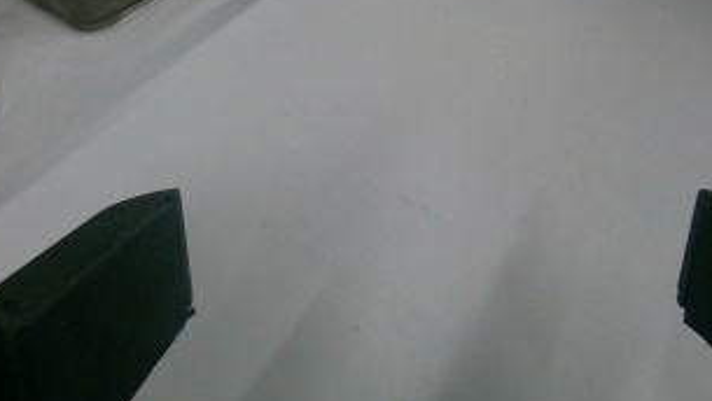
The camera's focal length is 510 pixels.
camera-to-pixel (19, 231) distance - 140 mm
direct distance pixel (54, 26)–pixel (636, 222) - 211 mm
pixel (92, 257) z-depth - 69 mm
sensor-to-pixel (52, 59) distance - 176 mm
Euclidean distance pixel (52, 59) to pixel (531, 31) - 181 mm
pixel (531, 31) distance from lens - 206 mm
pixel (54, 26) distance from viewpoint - 184 mm
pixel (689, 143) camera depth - 178 mm
